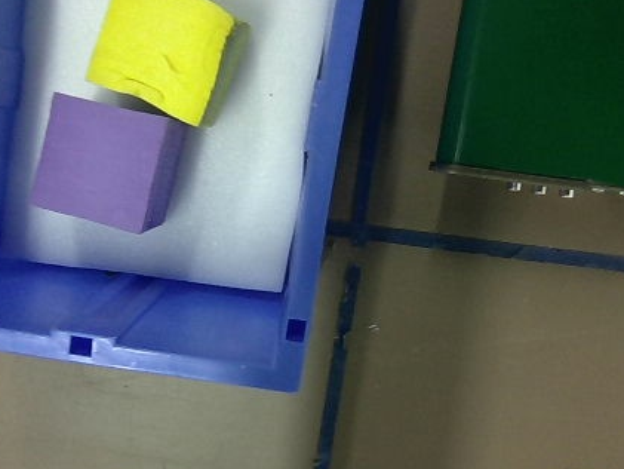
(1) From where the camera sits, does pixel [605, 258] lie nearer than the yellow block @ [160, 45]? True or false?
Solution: false
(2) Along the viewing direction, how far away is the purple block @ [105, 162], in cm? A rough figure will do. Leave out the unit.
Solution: 35
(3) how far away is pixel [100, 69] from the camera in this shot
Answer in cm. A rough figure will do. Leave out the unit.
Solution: 34
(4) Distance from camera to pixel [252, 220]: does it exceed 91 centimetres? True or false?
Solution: false
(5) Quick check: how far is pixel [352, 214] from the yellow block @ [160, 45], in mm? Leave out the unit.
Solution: 160
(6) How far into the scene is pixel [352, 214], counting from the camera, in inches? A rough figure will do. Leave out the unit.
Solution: 17
